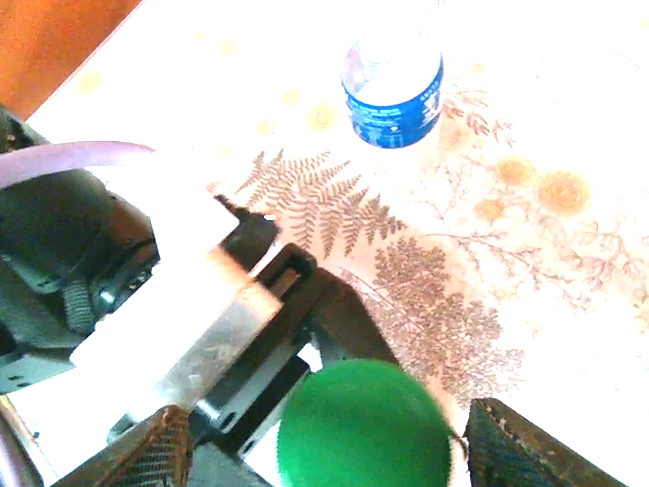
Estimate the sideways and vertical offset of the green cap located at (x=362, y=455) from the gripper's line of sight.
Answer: 0.7 centimeters right / 0.4 centimeters down
